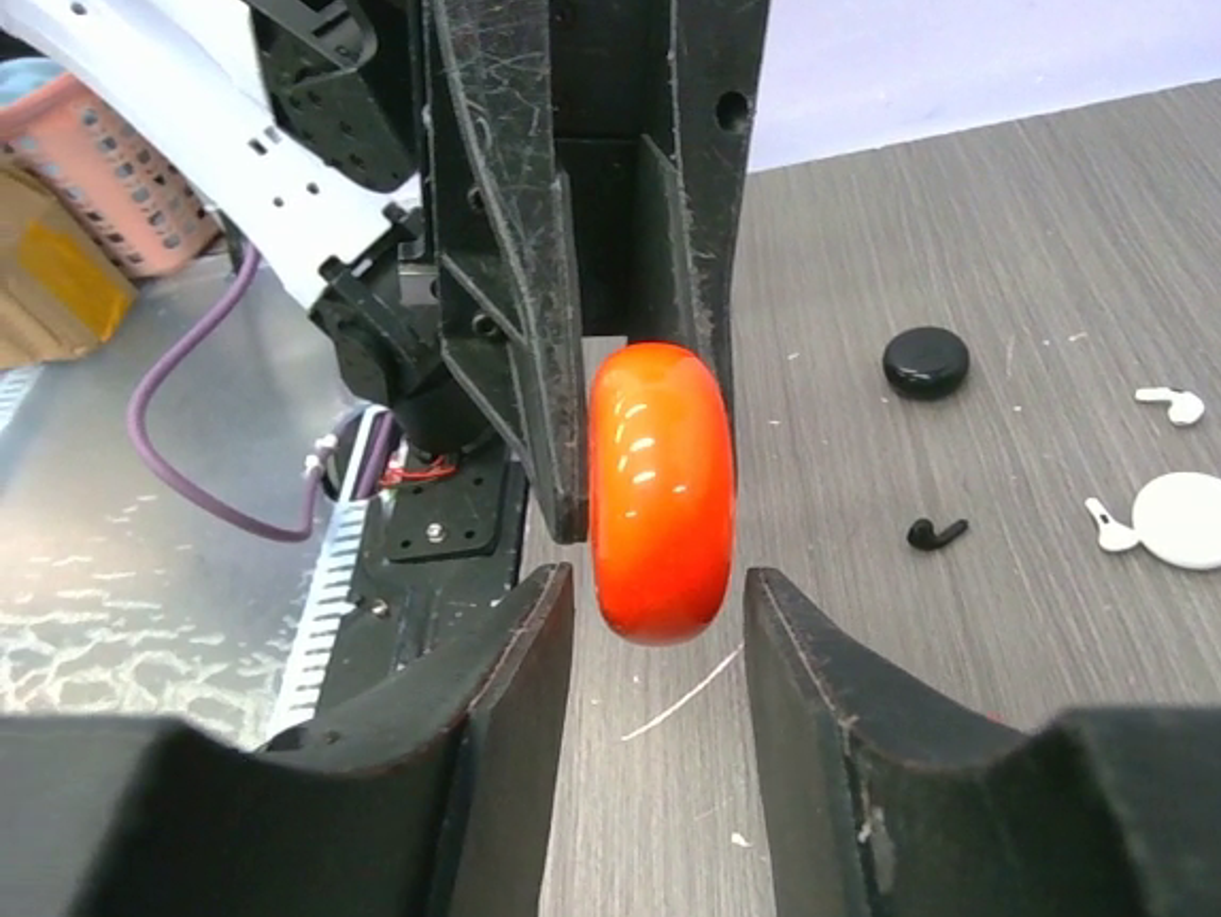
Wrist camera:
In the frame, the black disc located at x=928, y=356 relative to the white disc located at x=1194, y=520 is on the left.
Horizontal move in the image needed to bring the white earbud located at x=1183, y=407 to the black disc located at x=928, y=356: left.
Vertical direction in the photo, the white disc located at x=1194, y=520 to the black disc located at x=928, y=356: up.
